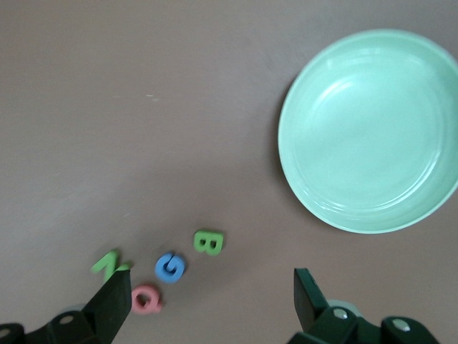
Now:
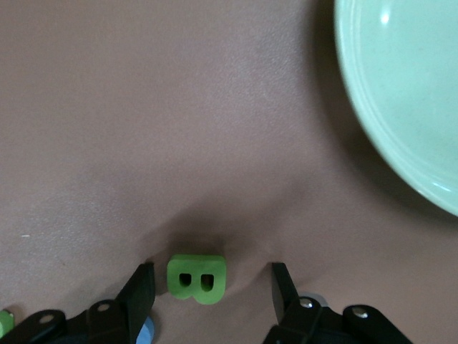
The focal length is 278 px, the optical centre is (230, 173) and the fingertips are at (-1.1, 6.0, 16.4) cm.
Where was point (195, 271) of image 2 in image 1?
[208, 238]
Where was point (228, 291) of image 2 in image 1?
[223, 250]
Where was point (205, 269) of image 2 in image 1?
[212, 238]
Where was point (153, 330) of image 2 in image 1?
[184, 265]
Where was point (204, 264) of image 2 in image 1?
[212, 236]
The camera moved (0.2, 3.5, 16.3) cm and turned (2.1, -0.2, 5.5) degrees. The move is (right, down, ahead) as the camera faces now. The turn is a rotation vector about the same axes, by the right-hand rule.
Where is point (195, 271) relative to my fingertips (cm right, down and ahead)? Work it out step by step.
In image 1: (208, 238)
Lens distortion: small, but the point shifts too little to triangulate reliably
Depth: about 14.7 cm
Right of the camera = (x - centre x) * depth / focal length = (195 - 230) * 14.7 / 278 = -1.9 cm
Down from the camera = (y - centre y) * depth / focal length = (271 - 173) * 14.7 / 278 = 5.2 cm
Offset = (right, down, depth) - fingertips = (-1.9, 5.2, 14.7) - (-1.1, 6.0, 16.4) = (-0.8, -0.8, -1.7) cm
Between the fingers? yes
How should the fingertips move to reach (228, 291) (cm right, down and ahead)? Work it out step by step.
In image 1: (223, 250)
Lens distortion: small
Corrected for the turn = (223, 250) rotated by (-2.1, 0.2, -5.5) degrees = (232, 261)
Parallax in y = 261 - 291 = -30 px
Pixels from centre = 261 - 173 = 88 px
Depth = (focal length * move down - pixels from centre * move ahead) / parallax = (278 * 3.5 - 88 * 16.3) / (-30) = (973 - 1434.4) / (-30) = -461.4 / (-30) = 15.4 cm
Right of the camera = (x - centre x) * depth / focal length = (228 - 230) * 15.4 / 278 = -0.1 cm
Down from the camera = (y - centre y) * depth / focal length = (291 - 173) * 15.4 / 278 = 6.5 cm
Offset = (right, down, depth) - fingertips = (-0.1, 6.5, 15.4) - (-1.1, 6.0, 16.4) = (1.0, 0.5, -1.0) cm
Between the fingers? yes
